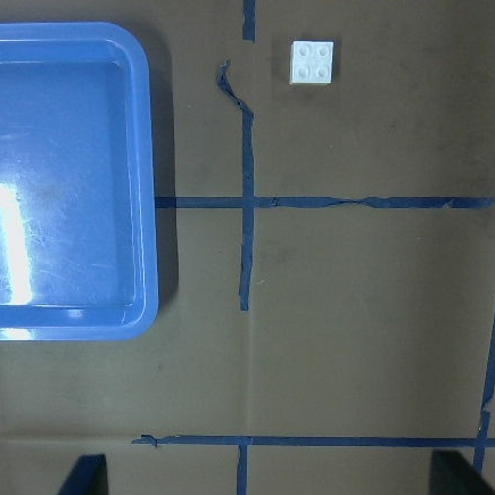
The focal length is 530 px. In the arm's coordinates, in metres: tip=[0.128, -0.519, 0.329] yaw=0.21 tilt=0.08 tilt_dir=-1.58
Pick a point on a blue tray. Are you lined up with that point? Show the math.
Blue tray: pixel (8, 227)
Spot straight below the gripper: (246, 268)
Offset right in the picture: about -0.216 m
Offset up in the picture: about 0.044 m
Picture right, in the arm's axes = (cos(yaw), sin(yaw)) = (cos(0.21), sin(0.21)) = (0.978, 0.208)
Picture up, in the arm's axes = (-sin(yaw), cos(yaw)) = (-0.208, 0.978)
Move = offset right * picture right + offset up * picture up = -0.216 * (0.978, 0.208) + 0.044 * (-0.208, 0.978) = (-0.220, -0.002) m
Goal = tip + move = (0.128, -0.519) + (-0.220, -0.002) = (-0.092, -0.521) m
Length of the move = sqrt((-0.220)^2 + (-0.002)^2) = 0.220 m
Lined up (within 0.02 m)? 0.220 >= 0.02, so no
